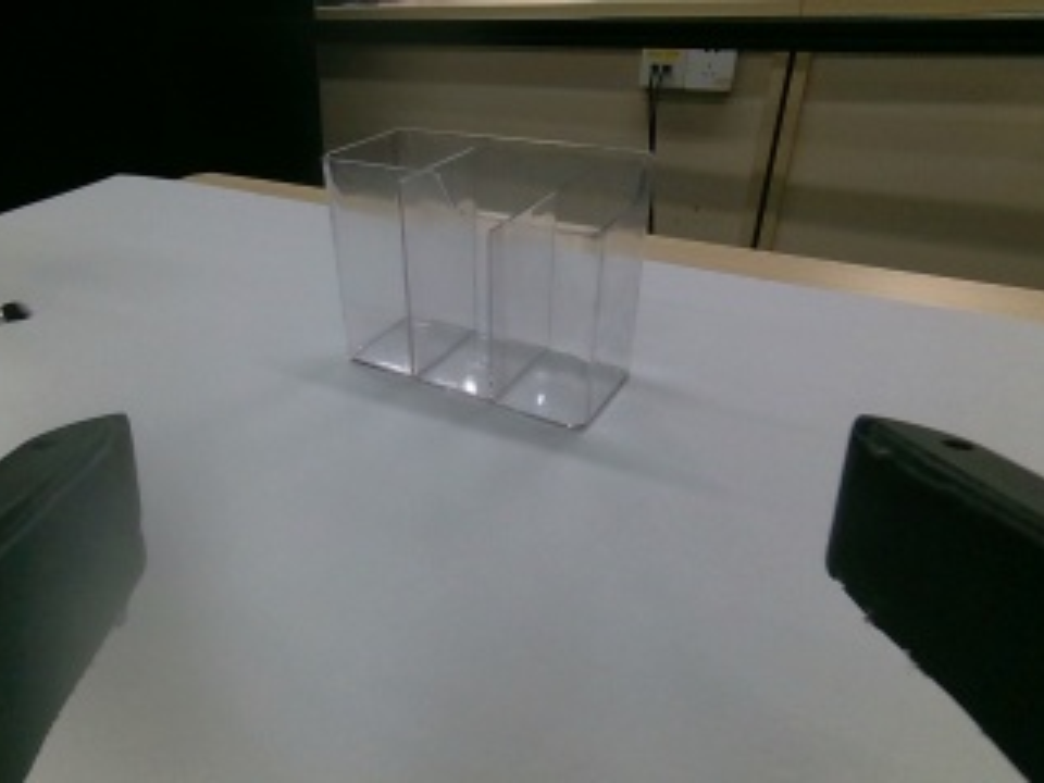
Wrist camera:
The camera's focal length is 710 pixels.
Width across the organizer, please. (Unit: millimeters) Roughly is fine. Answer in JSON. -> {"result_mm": 131}
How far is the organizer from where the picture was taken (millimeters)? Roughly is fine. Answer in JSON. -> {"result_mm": 280}
